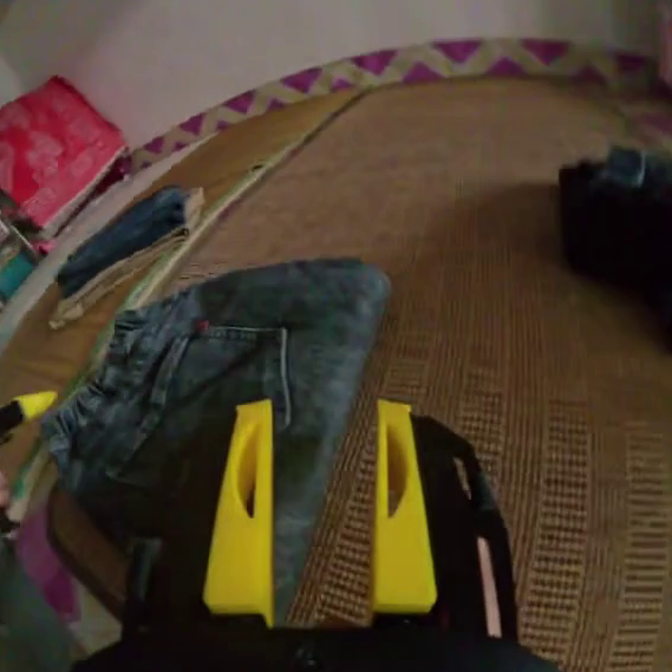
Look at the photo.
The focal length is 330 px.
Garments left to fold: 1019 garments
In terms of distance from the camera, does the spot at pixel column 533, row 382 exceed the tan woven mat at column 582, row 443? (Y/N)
Y
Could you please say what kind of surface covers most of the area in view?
A brown woven mat
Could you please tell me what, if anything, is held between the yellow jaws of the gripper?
The gripper's jaws are open and are not holding anything.
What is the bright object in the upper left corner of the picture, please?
It is a red or pink item with a lighter pattern, resting near the wall.
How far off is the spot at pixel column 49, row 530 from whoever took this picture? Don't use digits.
two hundred seventy-nine millimetres
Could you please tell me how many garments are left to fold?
There are 1019 garments left to fold.
